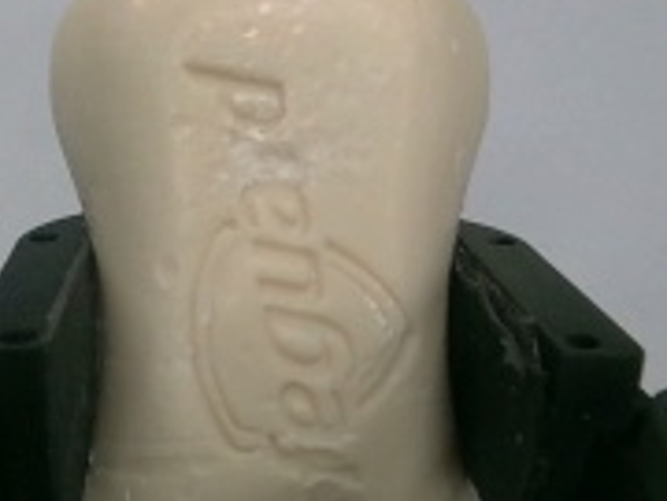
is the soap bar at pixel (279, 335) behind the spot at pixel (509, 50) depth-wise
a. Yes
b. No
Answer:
b. No
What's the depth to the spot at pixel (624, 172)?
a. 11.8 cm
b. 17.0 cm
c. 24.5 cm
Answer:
c. 24.5 cm
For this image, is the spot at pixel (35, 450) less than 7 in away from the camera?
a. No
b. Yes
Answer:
b. Yes
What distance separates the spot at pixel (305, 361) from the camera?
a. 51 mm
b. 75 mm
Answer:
b. 75 mm
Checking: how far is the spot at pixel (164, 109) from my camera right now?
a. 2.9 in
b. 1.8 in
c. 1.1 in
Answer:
a. 2.9 in
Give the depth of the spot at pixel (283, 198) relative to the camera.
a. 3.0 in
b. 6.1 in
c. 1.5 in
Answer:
a. 3.0 in
